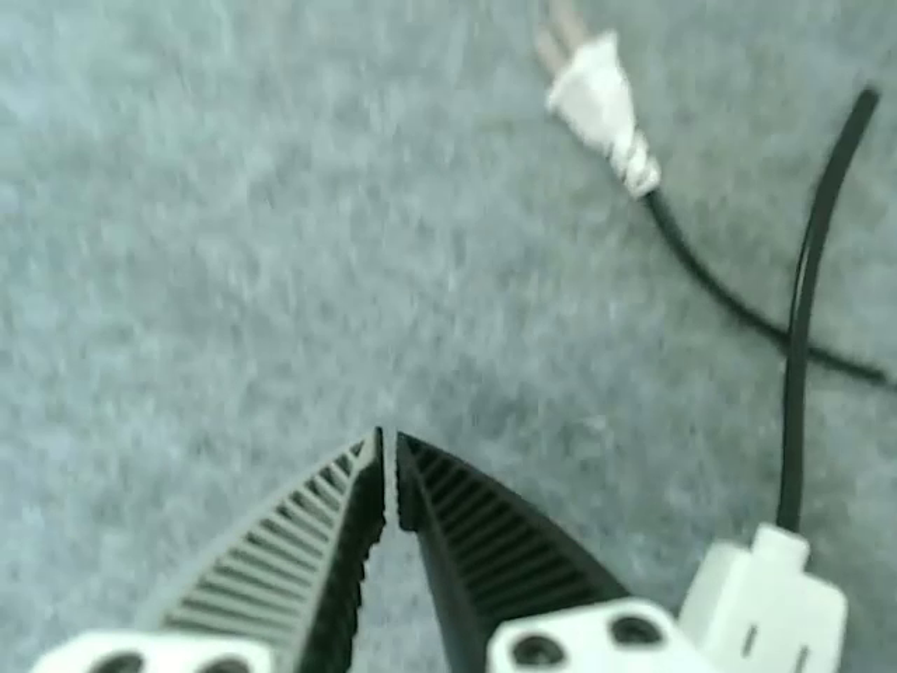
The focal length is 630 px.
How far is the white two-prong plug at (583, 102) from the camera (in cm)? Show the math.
Physical size ≈ 2.2 cm
Edges: (553, 112), (629, 87)
Size in pixels = √((629 − 553)² + (112 − 87)²) = 80 px
Depth = focal length × physical size ÷ size in pixels = 630 × 2.2 ÷ 80 = 17.3 cm
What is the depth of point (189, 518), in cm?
18.5
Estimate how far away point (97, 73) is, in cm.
18.8
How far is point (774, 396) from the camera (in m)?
0.185
